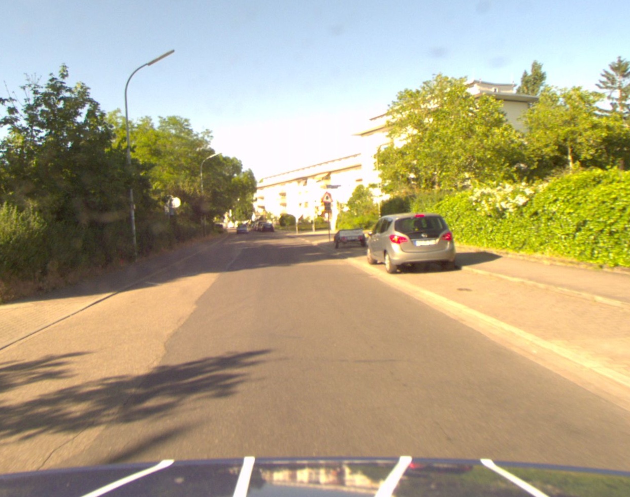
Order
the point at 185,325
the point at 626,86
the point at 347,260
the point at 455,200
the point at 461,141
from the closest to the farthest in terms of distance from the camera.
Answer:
the point at 185,325 < the point at 347,260 < the point at 455,200 < the point at 461,141 < the point at 626,86

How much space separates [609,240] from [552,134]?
4424cm

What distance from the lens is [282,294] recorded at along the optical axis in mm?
10096

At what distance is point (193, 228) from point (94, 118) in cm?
2369

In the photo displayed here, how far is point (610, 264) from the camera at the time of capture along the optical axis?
10.6m

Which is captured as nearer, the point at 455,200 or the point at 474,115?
the point at 455,200

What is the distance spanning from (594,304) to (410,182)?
44128 millimetres

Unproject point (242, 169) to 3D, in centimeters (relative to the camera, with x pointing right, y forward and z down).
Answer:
(-1291, 7662, -1340)

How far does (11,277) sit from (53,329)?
3314 millimetres

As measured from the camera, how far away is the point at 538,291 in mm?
9339

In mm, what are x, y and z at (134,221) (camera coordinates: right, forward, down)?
(-7976, 19043, -1146)

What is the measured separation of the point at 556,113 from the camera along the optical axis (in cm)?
4895

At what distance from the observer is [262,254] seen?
21.0 metres

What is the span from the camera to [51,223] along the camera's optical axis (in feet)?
39.8

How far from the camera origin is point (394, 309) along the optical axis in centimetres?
840

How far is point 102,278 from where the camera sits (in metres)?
14.5

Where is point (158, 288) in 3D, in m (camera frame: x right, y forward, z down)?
(-4.45, 12.43, 1.11)

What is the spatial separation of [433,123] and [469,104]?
832 cm

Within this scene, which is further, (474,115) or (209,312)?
(474,115)

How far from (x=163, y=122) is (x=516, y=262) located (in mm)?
44138

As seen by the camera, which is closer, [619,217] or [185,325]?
[185,325]

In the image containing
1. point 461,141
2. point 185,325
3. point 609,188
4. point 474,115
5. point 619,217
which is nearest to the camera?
point 185,325

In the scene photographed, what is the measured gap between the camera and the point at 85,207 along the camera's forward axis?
50.2 feet
